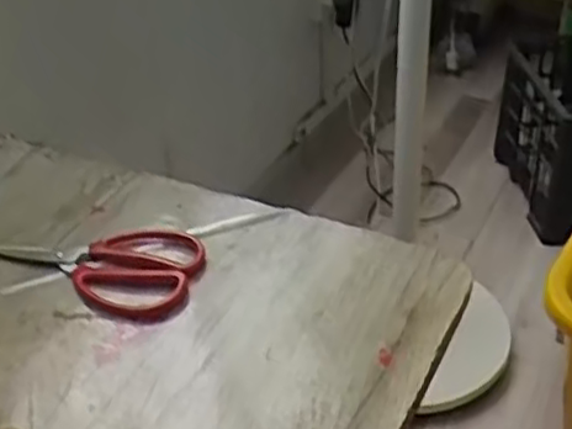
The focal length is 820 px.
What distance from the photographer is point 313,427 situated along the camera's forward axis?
530mm

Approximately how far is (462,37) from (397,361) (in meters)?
1.970

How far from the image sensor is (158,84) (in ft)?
5.992

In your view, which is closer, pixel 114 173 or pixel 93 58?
pixel 114 173

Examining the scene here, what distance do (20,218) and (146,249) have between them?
5.73 inches

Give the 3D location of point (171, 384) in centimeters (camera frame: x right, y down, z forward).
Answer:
(-7.9, 11.8, 56.6)

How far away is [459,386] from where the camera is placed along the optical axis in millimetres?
1258

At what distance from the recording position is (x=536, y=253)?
152.9cm

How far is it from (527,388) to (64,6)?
124.8 centimetres

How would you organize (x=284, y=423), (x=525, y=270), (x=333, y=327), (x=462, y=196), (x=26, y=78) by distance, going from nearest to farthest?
1. (x=284, y=423)
2. (x=333, y=327)
3. (x=525, y=270)
4. (x=462, y=196)
5. (x=26, y=78)

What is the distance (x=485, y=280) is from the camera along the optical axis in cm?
150.7

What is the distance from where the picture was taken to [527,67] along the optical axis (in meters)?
1.608

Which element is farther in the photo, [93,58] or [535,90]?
[93,58]

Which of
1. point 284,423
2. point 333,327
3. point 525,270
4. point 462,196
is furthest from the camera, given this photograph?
point 462,196

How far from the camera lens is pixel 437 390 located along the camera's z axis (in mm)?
1238

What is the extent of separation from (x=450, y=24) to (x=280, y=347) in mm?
1938

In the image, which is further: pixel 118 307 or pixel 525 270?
pixel 525 270

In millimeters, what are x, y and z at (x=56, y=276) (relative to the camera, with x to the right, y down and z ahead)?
(-191, 52, 676)

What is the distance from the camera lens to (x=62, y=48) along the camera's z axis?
1.891m

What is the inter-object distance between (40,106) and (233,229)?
145.2 centimetres

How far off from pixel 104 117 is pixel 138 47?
0.843 ft

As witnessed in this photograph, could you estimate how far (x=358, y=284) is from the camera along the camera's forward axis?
65.5 cm

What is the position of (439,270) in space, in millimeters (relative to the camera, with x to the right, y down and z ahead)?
(120, 44, 639)
